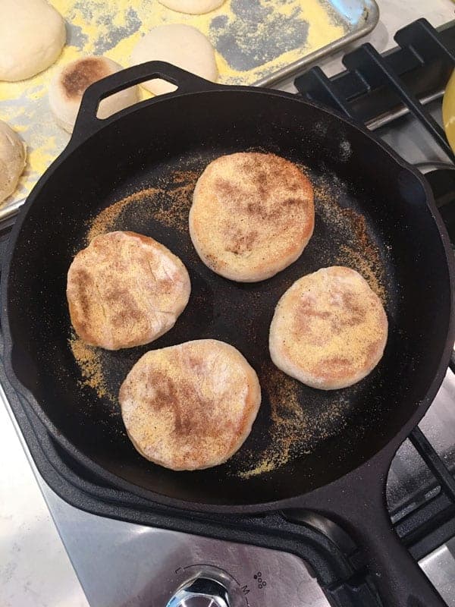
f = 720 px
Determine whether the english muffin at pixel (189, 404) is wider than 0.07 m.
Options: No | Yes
Yes
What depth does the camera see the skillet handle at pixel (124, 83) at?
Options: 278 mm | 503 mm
503 mm
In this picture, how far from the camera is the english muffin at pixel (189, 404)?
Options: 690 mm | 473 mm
473 mm
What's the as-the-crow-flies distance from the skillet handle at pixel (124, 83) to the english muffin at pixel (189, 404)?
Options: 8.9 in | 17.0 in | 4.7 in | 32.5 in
8.9 in
